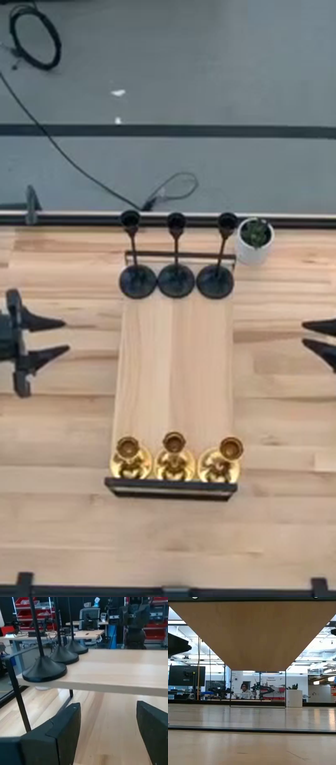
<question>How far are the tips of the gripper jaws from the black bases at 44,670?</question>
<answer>Estimated at 14.2 cm.</answer>
